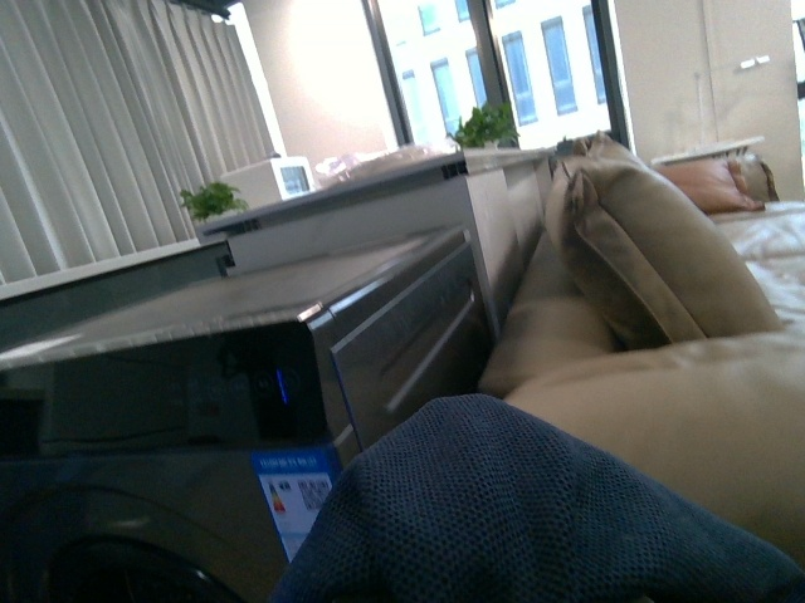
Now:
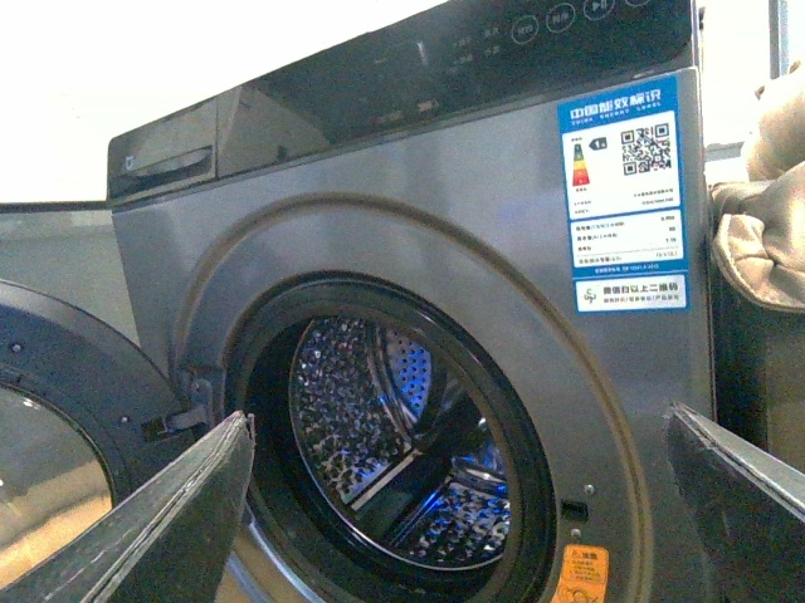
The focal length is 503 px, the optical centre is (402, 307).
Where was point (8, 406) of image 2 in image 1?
out of view
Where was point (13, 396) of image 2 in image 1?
out of view
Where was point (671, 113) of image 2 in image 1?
[326, 474]
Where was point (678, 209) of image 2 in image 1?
hidden
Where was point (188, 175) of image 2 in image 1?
out of view
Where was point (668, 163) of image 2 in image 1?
hidden
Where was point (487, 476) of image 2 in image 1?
hidden
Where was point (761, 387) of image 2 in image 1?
out of view
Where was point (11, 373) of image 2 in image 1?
out of view
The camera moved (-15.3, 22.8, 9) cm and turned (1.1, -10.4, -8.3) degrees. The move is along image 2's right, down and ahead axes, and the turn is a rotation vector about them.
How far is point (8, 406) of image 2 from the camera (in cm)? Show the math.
Match in image 1: out of view, so can't triangulate
Estimated depth ≈ 47.3 cm
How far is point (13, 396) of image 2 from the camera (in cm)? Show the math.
Match in image 1: out of view, so can't triangulate
Estimated depth ≈ 47.3 cm
